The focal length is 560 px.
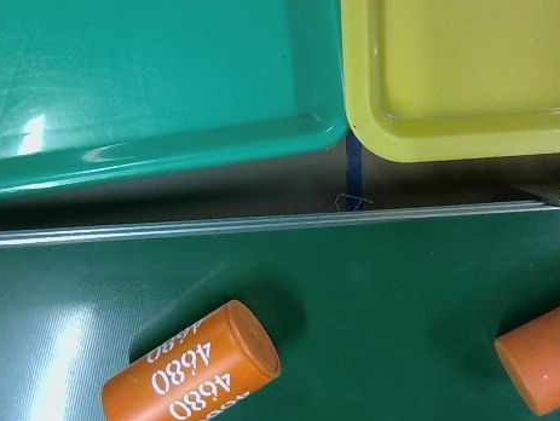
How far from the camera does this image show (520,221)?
0.961ft

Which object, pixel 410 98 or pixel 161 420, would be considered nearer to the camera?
pixel 161 420

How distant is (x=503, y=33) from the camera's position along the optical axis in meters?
0.34

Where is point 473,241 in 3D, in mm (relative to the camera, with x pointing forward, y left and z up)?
(295, -105, -17)

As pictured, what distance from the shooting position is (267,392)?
1.023 ft

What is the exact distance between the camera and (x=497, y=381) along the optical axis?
0.31m

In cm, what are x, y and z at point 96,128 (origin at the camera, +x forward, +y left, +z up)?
(35.0, 11.0, 4.9)

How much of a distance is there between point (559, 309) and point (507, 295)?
0.03 meters

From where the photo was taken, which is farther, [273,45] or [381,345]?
[273,45]

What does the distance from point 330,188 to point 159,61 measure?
0.421ft

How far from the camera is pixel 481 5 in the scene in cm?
33.3

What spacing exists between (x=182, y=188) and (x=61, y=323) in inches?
4.23

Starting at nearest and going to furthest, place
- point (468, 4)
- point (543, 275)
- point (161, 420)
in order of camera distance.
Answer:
point (161, 420)
point (543, 275)
point (468, 4)

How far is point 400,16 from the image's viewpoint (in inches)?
13.15

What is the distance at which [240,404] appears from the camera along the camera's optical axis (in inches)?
12.33

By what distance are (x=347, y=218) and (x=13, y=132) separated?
20.8cm

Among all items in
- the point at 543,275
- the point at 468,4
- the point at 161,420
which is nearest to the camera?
the point at 161,420

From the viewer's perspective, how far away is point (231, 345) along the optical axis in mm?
267

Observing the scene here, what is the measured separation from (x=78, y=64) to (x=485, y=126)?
0.24 meters

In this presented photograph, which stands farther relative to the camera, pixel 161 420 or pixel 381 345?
pixel 381 345

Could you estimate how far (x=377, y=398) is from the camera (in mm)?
313

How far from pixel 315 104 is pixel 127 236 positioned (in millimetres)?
134

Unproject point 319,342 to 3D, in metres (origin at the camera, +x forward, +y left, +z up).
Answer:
(0.306, -0.022, -0.073)
